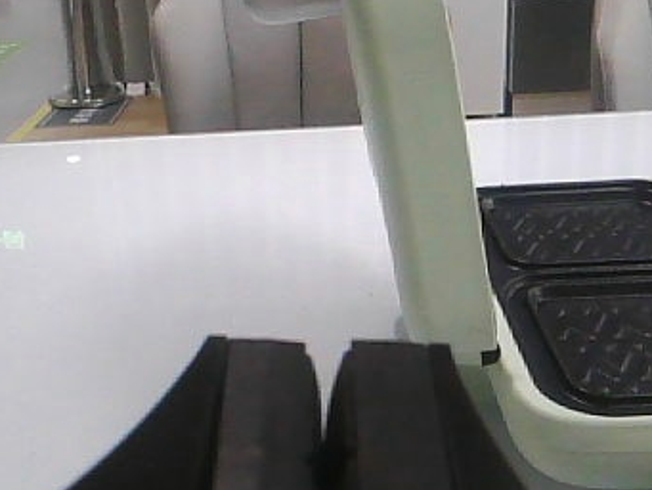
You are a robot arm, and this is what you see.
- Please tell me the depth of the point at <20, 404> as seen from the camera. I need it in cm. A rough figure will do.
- 50 cm
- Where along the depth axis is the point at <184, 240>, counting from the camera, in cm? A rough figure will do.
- 69 cm
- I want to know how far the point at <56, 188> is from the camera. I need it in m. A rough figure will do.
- 0.80 m
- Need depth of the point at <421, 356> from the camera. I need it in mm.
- 112 mm
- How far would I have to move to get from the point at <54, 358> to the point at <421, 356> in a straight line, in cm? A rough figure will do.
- 46 cm
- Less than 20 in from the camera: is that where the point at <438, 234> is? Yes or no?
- yes
